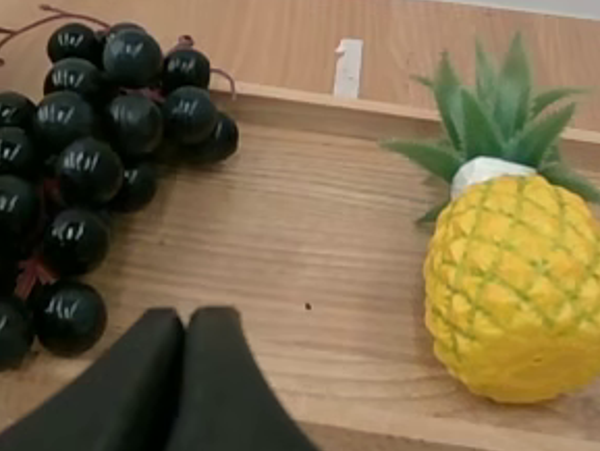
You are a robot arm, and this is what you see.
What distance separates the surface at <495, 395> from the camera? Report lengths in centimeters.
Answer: 24.3 cm
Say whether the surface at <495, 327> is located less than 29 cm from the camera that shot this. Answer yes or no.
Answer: yes
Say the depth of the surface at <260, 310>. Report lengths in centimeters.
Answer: 27.5 cm
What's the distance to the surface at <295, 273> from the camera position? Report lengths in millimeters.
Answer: 289 mm
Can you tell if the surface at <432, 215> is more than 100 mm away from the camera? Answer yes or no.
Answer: yes
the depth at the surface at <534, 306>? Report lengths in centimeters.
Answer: 21.8 cm
